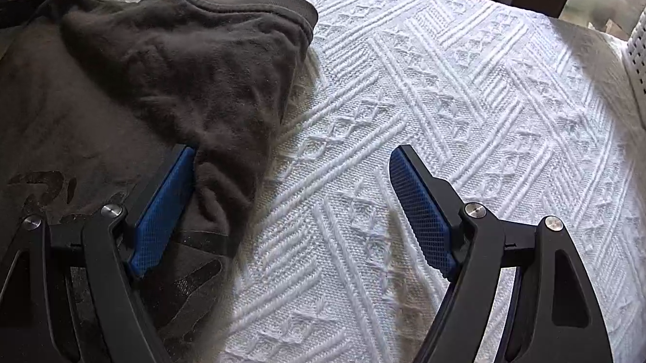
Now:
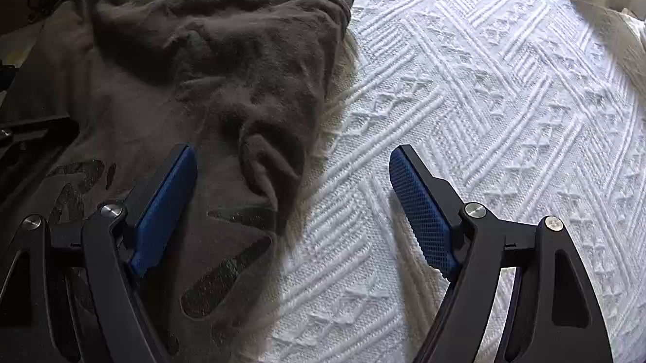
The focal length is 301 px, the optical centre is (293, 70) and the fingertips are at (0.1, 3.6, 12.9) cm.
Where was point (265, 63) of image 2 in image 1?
[218, 89]
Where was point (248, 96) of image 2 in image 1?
[201, 121]
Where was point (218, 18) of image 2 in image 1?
[177, 34]
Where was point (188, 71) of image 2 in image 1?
[145, 87]
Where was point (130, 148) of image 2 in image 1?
[89, 163]
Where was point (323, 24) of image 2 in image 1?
[280, 47]
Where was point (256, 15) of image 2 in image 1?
[214, 35]
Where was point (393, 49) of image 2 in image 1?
[357, 70]
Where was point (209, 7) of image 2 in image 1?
[170, 22]
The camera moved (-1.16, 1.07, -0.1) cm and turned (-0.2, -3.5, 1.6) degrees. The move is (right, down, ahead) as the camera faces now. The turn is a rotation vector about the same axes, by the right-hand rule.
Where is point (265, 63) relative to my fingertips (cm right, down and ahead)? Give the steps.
In image 1: (218, 89)
Lens distortion: small
Corrected for the turn = (218, 89) rotated by (0.2, 3.5, -1.6) degrees = (238, 90)
Shift in x = 238 - 265 = -27 px
Pixels from centre = 238 - 293 = -55 px
Depth = (focal length · move right - pixels from centre · move ahead) / shift = (301 · (-1.16) - (-55) · (-0.1)) / (-27) = (-349.16 - 5.5) / (-27) = -354.66 / (-27) = 13.1 cm
Right of the camera = (x - centre x) · depth / focal length = (265 - 293) · 13.1 / 301 = -1.2 cm
Down from the camera = (y - centre y) · depth / focal length = (63 - 70) · 13.1 / 301 = -0.3 cm
Offset = (right, down, depth) - fingertips = (-1.2, -0.3, 13.1) - (0.1, 3.6, 12.9) = (-1.3, -3.9, 0.2) cm
Between the fingers? no
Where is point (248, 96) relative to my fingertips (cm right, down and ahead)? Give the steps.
In image 1: (201, 121)
Lens distortion: too large to triangulate
Estimated depth ≈ 12.3 cm
Right of the camera = (x - centre x) · depth / focal length = (248 - 293) · 12.3 / 301 = -1.8 cm
Down from the camera = (y - centre y) · depth / focal length = (96 - 70) · 12.3 / 301 = 1.1 cm
Offset = (right, down, depth) - fingertips = (-1.8, 1.1, 12.3) - (0.1, 3.6, 12.9) = (-1.9, -2.5, -0.6) cm
Between the fingers? no
